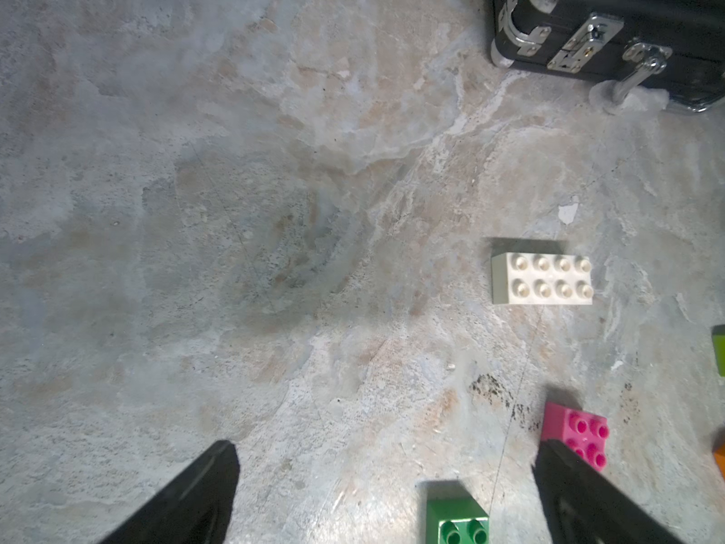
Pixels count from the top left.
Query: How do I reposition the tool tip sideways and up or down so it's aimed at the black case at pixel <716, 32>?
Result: right: 220 millimeters; up: 133 millimeters
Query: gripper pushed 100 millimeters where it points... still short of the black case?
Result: yes
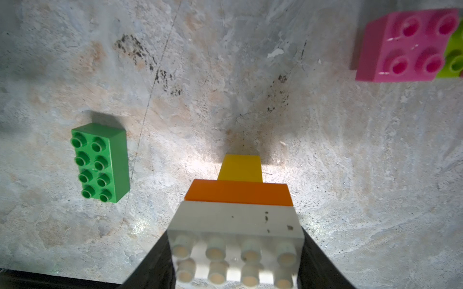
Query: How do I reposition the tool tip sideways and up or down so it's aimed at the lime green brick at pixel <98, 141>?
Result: left: 110 millimeters; up: 30 millimeters
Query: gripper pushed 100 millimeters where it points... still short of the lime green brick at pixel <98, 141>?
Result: no
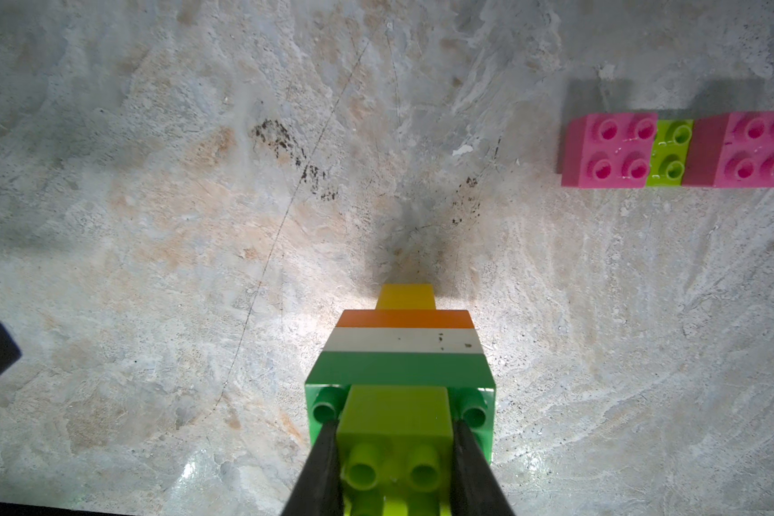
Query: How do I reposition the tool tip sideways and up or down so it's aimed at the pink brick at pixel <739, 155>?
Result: right: 159 millimeters; up: 67 millimeters
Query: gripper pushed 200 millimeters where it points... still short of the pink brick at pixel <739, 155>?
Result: no
